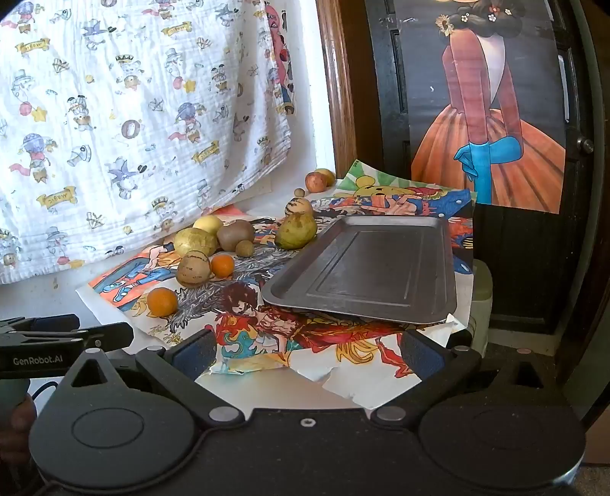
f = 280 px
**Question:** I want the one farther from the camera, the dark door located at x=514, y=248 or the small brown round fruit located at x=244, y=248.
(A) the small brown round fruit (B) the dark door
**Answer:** B

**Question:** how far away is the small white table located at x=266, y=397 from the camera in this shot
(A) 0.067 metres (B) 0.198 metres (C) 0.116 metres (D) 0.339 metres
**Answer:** B

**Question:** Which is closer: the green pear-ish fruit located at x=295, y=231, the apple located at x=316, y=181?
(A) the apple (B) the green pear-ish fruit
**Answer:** B

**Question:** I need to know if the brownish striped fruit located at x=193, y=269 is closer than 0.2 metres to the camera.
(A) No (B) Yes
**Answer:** A

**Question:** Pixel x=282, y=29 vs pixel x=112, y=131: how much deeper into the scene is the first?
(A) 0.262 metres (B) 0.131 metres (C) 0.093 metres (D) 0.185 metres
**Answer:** A

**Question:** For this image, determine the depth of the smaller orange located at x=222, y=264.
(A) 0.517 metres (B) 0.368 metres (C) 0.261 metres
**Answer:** B

